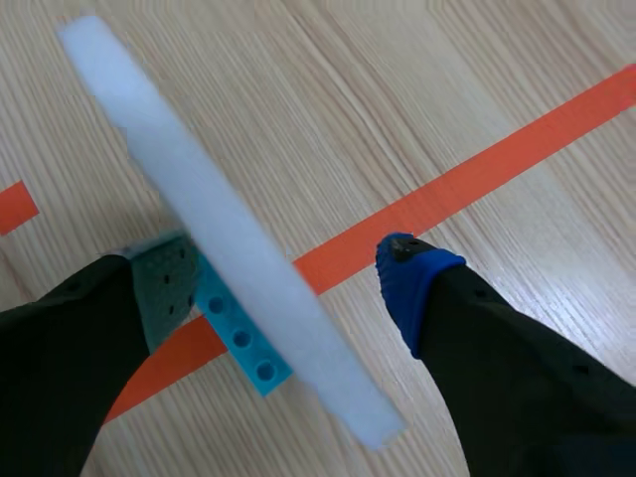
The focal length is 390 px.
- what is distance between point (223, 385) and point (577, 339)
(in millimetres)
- Roughly 167 millimetres in a straight line.
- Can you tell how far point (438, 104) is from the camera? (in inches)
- Maybe 8.2 inches.
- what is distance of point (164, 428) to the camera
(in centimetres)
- That's 16.8 centimetres.
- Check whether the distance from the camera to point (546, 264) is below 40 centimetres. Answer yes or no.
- Yes
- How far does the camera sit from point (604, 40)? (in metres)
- 0.221 metres from the camera.
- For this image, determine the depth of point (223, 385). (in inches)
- It's roughly 6.8 inches from the lens.
